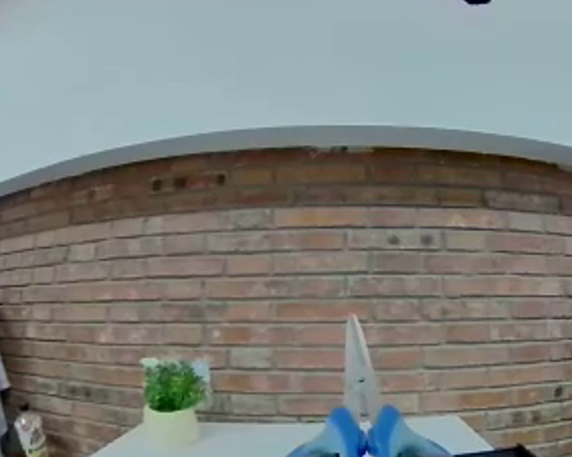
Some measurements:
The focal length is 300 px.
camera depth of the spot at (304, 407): 27.0 inches.
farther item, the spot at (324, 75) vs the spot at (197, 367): The spot at (324, 75).
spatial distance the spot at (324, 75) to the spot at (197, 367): 28.2 inches.
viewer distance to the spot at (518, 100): 24.6 inches.
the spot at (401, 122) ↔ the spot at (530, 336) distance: 25.6 inches.
